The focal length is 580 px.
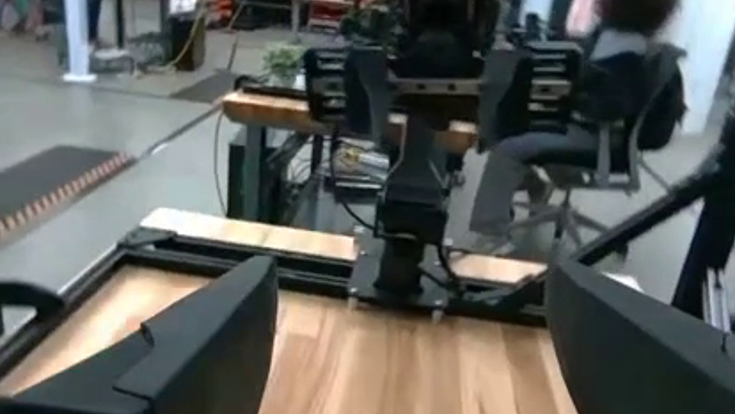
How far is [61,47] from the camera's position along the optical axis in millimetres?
5495

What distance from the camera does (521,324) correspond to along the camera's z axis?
72.7 cm

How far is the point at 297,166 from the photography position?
2.611 m

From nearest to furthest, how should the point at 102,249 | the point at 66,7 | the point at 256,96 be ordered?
the point at 256,96 → the point at 102,249 → the point at 66,7

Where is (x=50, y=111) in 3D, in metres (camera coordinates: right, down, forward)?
(-2.246, -0.681, 4.038)

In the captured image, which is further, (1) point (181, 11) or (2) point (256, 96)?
(1) point (181, 11)

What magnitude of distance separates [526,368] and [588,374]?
0.596 metres

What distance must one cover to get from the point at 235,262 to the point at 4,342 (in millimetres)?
279

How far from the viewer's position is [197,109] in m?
4.457

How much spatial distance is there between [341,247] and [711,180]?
481mm

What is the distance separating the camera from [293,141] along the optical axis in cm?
230.1

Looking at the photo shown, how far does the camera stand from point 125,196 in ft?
9.506

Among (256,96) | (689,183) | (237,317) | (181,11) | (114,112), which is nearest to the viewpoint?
(237,317)

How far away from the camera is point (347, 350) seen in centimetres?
64.5

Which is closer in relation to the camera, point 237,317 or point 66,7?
point 237,317

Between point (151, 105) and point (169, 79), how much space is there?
3.014 ft

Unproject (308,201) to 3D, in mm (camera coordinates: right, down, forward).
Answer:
(-264, -26, 2564)

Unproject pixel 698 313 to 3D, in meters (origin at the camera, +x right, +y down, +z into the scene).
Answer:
(0.399, 0.128, 0.691)

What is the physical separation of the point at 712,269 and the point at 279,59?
1.482 metres

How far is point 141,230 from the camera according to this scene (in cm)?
81.3

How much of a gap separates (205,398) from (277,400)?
52.0cm

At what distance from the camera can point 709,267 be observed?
67.5cm

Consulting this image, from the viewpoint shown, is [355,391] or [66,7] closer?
[355,391]
